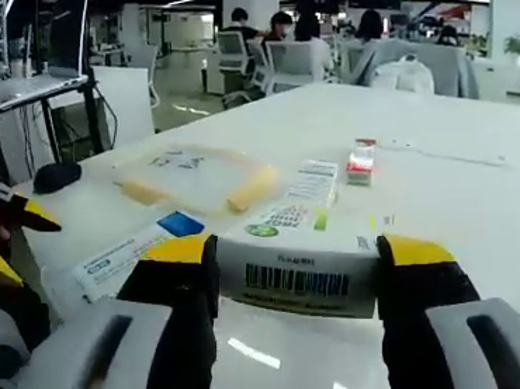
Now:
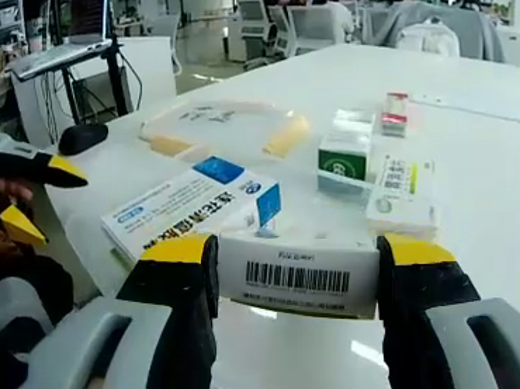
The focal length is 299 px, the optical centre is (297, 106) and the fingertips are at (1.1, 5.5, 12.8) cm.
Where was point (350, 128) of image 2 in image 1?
[315, 178]
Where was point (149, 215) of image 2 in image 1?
[115, 269]
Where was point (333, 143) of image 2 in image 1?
[297, 194]
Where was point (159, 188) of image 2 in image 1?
[125, 242]
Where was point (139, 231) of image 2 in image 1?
[106, 283]
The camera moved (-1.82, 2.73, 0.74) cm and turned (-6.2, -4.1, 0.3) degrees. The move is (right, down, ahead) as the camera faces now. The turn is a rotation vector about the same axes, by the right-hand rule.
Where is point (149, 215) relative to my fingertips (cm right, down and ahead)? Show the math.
Same point in image 1: (115, 269)
Lens distortion: too large to triangulate
Depth ≈ 18.4 cm
Right of the camera ≈ -10.6 cm
Down from the camera ≈ 7.8 cm
Offset = (right, down, depth) - fingertips = (-10.6, 7.8, 18.4) - (1.1, 5.5, 12.8) = (-11.7, 2.3, 5.6) cm
Is that point where the fingertips would close? no
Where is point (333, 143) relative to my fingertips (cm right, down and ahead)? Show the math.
Same point in image 1: (297, 194)
Lens distortion: too large to triangulate
Depth ≈ 30.2 cm
Right of the camera = (x - centre x) · depth / focal length = (333 - 297) · 30.2 / 299 = 3.6 cm
Down from the camera = (y - centre y) · depth / focal length = (143 - 106) · 30.2 / 299 = 3.7 cm
Offset = (right, down, depth) - fingertips = (3.6, 3.7, 30.2) - (1.1, 5.5, 12.8) = (2.5, -1.8, 17.4) cm
Is that point where the fingertips would close? no
